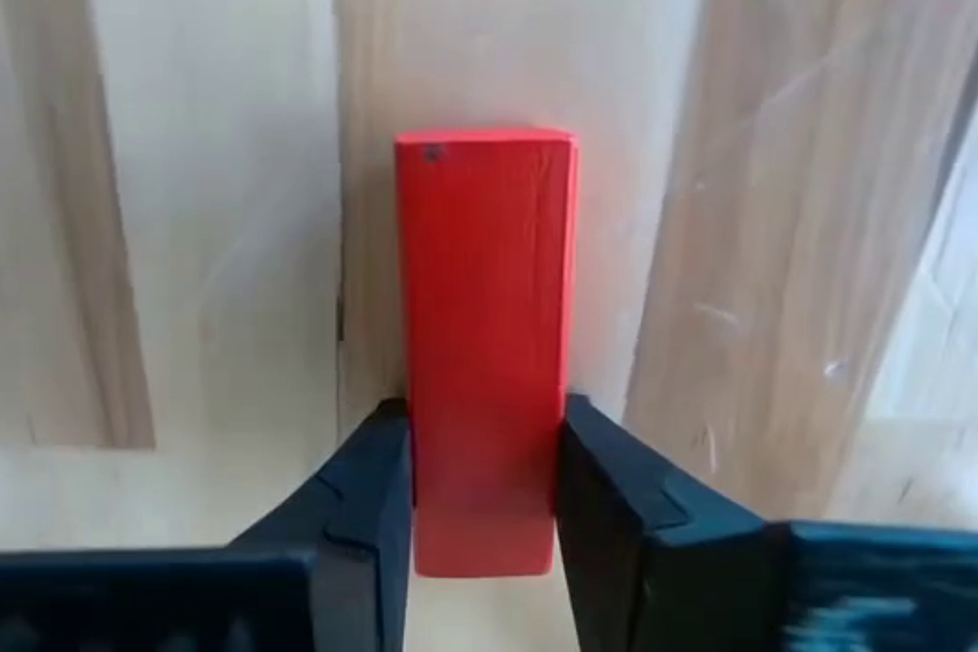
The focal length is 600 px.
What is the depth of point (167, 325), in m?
0.104
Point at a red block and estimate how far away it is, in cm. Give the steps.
Pixel: (486, 180)
Edges: (408, 353), (565, 353)
Apparent size = 565 - 408 = 157 px
Real size: about 2.2 cm
Depth = focal length * real size / apparent size = 600 * 2.2 / 157 = 8.4 cm
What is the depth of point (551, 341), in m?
0.084
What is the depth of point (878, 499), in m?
0.116
